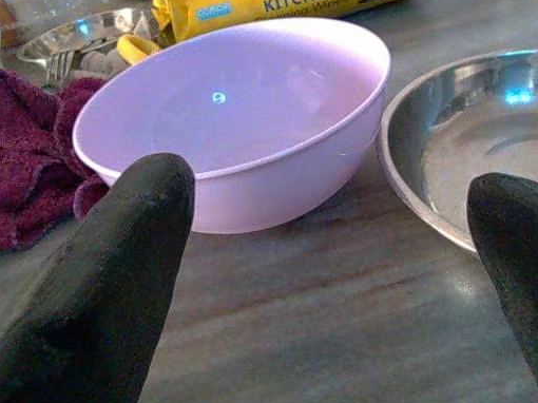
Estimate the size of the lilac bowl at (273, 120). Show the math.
Real span ≈ 11.0 cm
Edges: (94, 169), (383, 90)
Apparent span = sqrt((383 - 94)^2 + (169 - 90)^2) = 300 px
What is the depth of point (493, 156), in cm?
20.2
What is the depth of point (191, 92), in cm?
24.0
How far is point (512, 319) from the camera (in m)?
0.084
